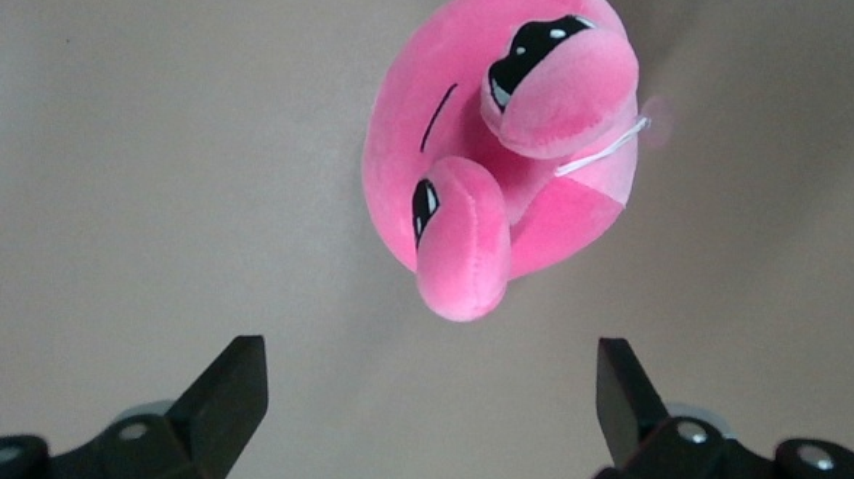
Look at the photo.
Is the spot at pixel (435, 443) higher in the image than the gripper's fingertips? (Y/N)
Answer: N
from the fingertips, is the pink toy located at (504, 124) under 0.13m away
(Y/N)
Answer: Y
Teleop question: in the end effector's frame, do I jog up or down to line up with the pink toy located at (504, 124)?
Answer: up
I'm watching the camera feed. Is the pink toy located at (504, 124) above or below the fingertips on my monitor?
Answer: above
